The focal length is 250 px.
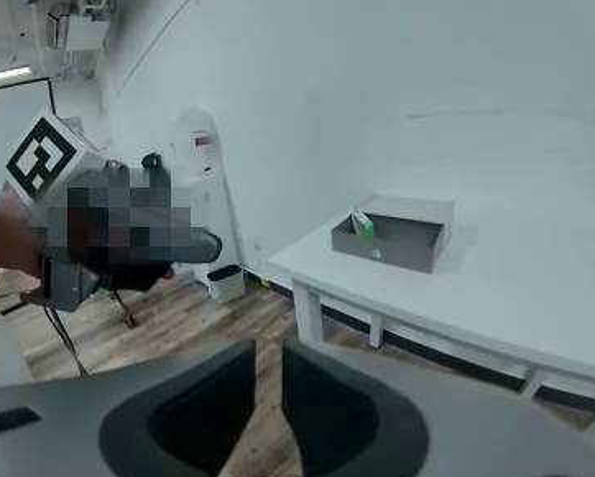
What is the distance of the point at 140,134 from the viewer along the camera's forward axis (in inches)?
94.80

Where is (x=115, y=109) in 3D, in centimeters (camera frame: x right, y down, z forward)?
(-264.3, -188.6, 280.9)

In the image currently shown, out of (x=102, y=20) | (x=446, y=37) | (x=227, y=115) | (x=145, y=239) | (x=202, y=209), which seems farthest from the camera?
(x=102, y=20)

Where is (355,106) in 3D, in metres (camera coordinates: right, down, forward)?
(0.238, -0.514, 0.897)

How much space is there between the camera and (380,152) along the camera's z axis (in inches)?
35.82

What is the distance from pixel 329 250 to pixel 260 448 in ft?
2.63

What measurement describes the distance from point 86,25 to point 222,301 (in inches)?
134.00

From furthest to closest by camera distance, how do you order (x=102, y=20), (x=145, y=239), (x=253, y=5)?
(x=102, y=20) > (x=253, y=5) > (x=145, y=239)

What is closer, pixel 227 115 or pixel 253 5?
pixel 253 5

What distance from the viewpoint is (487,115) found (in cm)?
63.5

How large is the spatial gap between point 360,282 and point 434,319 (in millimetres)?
158

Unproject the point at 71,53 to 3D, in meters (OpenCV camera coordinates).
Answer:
(-3.447, -2.851, 2.325)

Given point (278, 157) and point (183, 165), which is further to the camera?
point (183, 165)

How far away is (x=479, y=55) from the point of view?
1.870 feet

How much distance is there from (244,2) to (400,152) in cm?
114.8

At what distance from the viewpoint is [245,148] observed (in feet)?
4.56

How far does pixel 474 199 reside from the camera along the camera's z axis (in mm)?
757

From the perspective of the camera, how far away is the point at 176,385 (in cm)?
6.6

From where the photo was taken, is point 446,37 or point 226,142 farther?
point 226,142

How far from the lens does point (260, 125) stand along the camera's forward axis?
1.25m

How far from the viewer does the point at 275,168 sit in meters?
1.29

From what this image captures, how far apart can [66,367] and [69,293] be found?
1.64 m

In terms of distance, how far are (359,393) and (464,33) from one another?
0.98 meters
